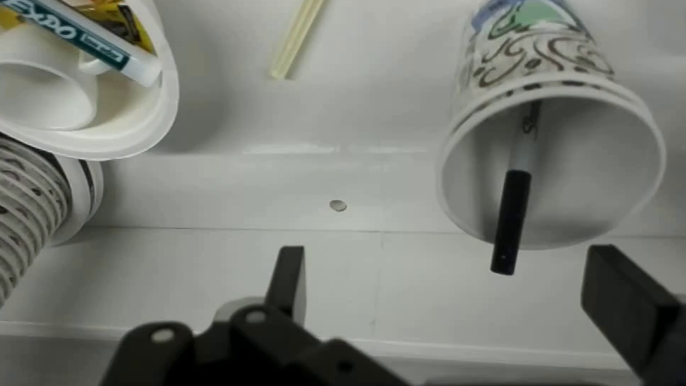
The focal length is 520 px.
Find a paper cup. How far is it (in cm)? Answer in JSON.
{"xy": [534, 60], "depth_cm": 20.7}
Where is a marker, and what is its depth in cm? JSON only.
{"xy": [72, 32], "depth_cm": 27.7}
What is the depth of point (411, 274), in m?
0.418
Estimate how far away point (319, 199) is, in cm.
43.1
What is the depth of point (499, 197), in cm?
25.4
